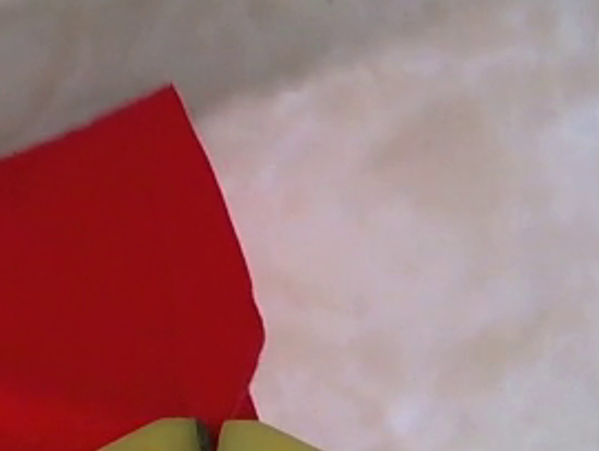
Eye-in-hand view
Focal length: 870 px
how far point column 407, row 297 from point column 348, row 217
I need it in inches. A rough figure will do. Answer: Roughly 1 inch.
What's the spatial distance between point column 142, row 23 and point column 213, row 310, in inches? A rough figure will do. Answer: Roughly 3 inches.
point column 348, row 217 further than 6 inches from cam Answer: Yes.
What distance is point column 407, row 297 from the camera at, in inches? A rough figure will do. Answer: Roughly 8 inches.
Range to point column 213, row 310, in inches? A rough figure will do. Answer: Roughly 8 inches.
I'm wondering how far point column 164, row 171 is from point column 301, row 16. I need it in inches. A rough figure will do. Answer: Roughly 2 inches.
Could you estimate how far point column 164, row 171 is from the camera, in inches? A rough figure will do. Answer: Roughly 8 inches.
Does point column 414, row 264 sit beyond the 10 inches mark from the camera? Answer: No.
